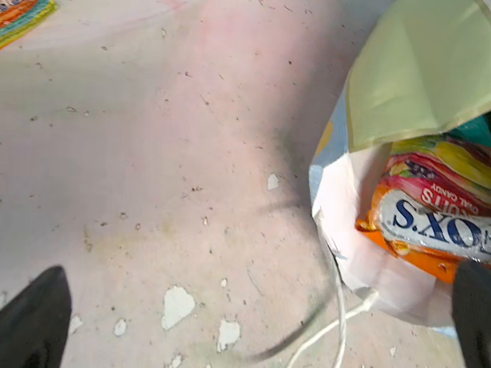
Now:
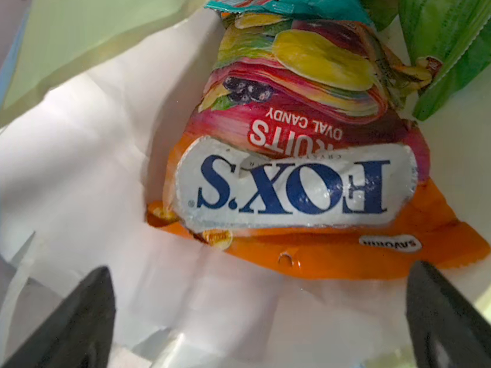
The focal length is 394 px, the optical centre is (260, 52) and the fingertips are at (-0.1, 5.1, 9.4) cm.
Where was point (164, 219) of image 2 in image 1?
[367, 229]
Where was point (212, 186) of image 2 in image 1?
[403, 215]
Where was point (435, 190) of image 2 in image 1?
out of view
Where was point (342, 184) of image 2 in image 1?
[480, 234]
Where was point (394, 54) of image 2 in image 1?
out of view
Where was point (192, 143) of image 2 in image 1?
[389, 191]
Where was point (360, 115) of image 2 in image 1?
[490, 203]
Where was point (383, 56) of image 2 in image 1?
out of view
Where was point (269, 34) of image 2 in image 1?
[432, 141]
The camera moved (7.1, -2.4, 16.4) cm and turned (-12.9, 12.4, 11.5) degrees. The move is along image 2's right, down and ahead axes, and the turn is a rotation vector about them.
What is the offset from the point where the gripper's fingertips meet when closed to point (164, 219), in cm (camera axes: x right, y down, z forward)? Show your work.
In image 1: (367, 229)
Lens distortion: small
Without the rotation = (367, 229) rotated by (12.9, -12.4, -11.5) degrees = (297, 112)
Parallax in x = 297 - 164 = 133 px
Pixels from centre = 297 - 260 = 37 px
Depth = (focal length * move right - pixels from centre * move ahead) / parallax = (394 * 7.1 - 37 * 16.4) / 133 = (2797.4 - 606.8) / 133 = 2190.6 / 133 = 16.5 cm
Right of the camera: about -4.0 cm
Down from the camera: about 6.5 cm
From the fingertips = (right, down, depth) - fingertips = (-4.0, 6.5, 16.5) - (-0.1, 5.1, 9.4) = (-3.9, 1.4, 7.1) cm
Between the fingers? no
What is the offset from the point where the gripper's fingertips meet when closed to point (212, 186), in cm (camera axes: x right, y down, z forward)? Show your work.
In image 1: (403, 215)
Lens distortion: small
Without the rotation = (403, 215) rotated by (12.9, -12.4, -11.5) degrees = (325, 93)
Parallax in x = 325 - 212 = 113 px
Pixels from centre = 325 - 260 = 65 px
Depth = (focal length * move right - pixels from centre * move ahead) / parallax = (394 * 7.1 - 65 * 16.4) / 113 = (2797.4 - 1066) / 113 = 1731.4 / 113 = 15.3 cm
Right of the camera: about -1.8 cm
Down from the camera: about 4.8 cm
From the fingertips = (right, down, depth) - fingertips = (-1.8, 4.8, 15.3) - (-0.1, 5.1, 9.4) = (-1.7, -0.3, 5.9) cm
Between the fingers? no
